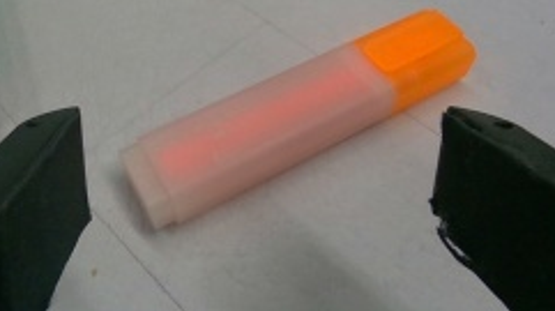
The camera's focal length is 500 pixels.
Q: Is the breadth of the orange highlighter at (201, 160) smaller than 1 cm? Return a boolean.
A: False
